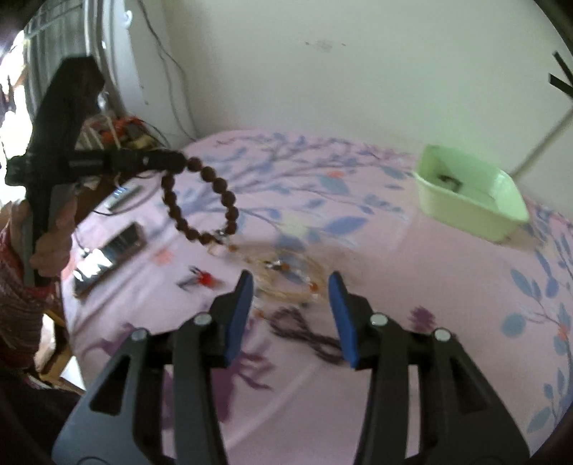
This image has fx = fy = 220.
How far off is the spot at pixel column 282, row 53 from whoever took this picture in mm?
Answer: 367 millimetres.
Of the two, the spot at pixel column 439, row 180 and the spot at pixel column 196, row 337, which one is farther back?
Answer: The spot at pixel column 439, row 180 sits farther back.
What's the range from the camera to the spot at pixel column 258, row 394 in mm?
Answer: About 132 millimetres.
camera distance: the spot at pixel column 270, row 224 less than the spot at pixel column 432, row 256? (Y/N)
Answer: N
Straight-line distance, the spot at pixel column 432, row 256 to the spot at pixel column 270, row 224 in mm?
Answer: The distance is about 197 millimetres.
